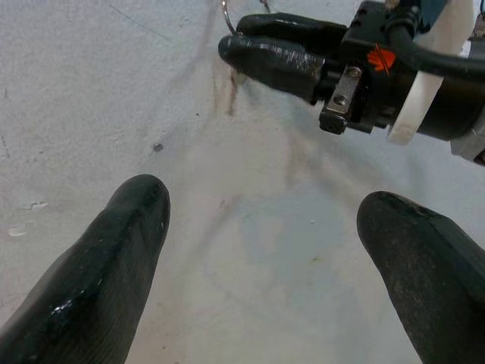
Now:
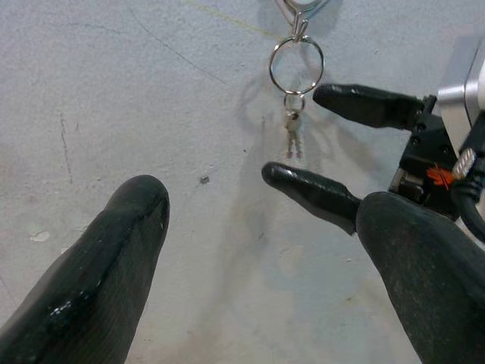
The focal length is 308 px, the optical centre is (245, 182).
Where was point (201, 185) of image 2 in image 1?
[155, 153]
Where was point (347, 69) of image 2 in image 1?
hidden
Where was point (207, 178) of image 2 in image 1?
[160, 145]
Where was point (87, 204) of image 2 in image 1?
[31, 180]
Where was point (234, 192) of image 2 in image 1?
[190, 158]
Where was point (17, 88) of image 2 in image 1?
out of view
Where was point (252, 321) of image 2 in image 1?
[221, 288]
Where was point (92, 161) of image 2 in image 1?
[29, 132]
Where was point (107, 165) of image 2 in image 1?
[48, 136]
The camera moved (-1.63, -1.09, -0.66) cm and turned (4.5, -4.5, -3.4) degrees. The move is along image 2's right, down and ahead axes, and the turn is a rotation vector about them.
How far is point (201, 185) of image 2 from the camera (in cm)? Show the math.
Match in image 1: (155, 153)
Lens distortion: small
Without the rotation = (155, 153) rotated by (-4.5, 4.5, 3.4) degrees = (182, 173)
Parallax in x = 182 − 201 = -19 px
Pixels from centre = 182 − 245 = -63 px
Depth = (focal length × move right − pixels from centre × move ahead) ÷ parallax = (308 × (-1.63) − (-63) × (-0.66)) ÷ (-19) = (-502.04 − 41.58) ÷ (-19) = -543.62 ÷ (-19) = 28.6 cm
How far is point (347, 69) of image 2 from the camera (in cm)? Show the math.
Match in image 1: hidden, so can't triangulate
Depth ≈ 25.6 cm
